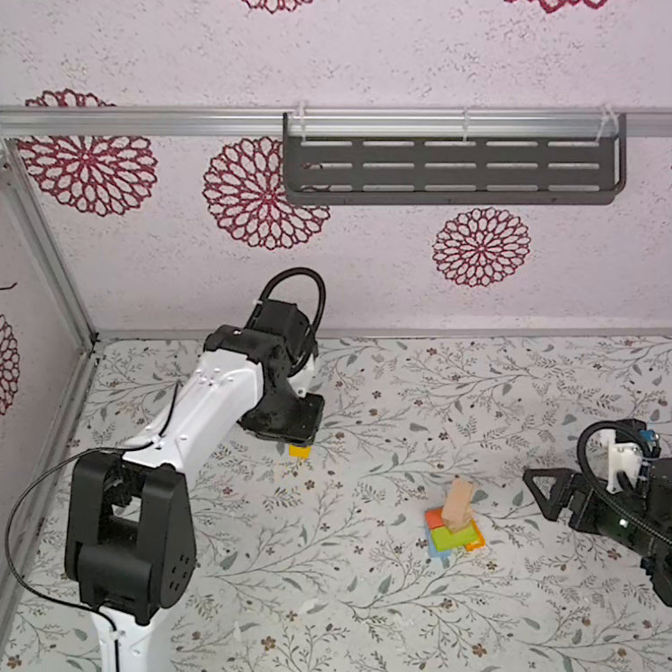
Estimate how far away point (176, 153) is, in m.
1.002
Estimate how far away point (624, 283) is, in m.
1.218
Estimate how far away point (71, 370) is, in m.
1.256
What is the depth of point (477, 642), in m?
0.877
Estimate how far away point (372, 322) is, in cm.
127.7
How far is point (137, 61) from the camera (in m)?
0.897
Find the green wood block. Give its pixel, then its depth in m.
(445, 539), 0.947 m
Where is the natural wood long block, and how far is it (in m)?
(457, 509), 0.890 m
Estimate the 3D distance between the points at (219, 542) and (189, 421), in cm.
42.6
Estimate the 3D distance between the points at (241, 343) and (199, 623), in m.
0.420
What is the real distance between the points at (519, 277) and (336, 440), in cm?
45.5
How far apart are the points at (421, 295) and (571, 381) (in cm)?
31.5
